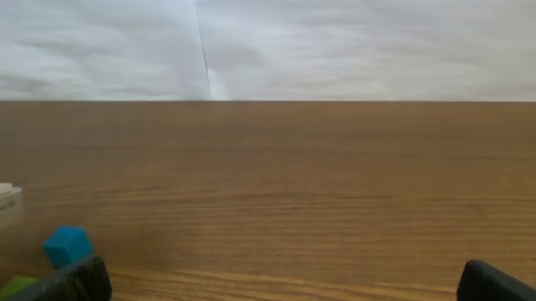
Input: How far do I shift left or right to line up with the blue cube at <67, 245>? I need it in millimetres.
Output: left: 199 millimetres
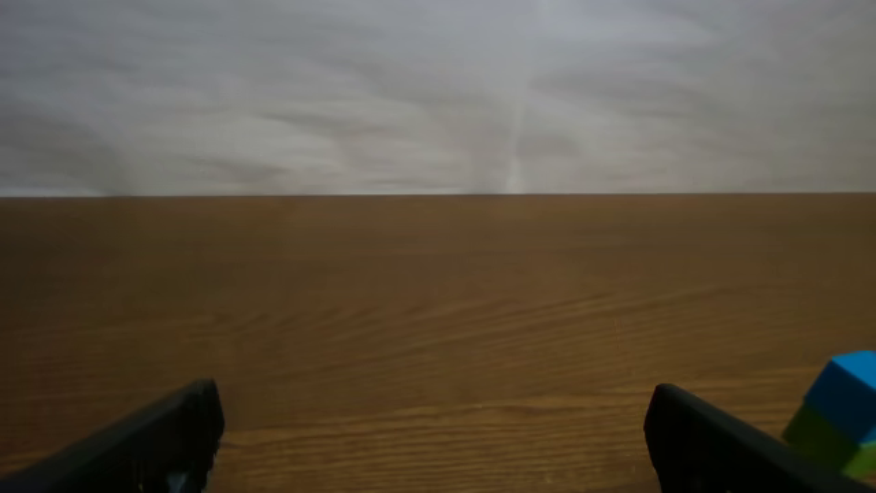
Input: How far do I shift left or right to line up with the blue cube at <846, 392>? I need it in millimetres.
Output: right: 195 millimetres
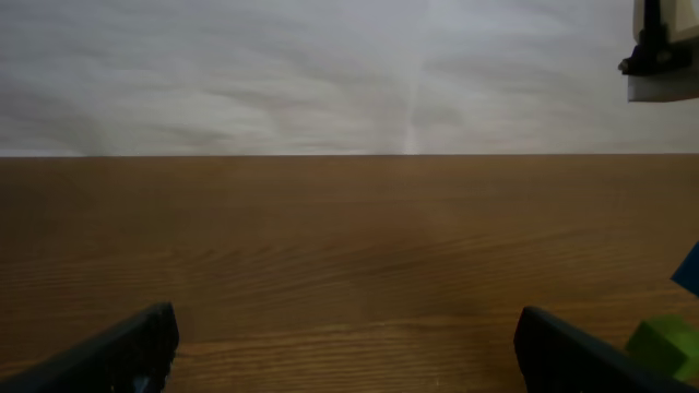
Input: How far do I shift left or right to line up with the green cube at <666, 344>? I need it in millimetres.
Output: right: 192 millimetres
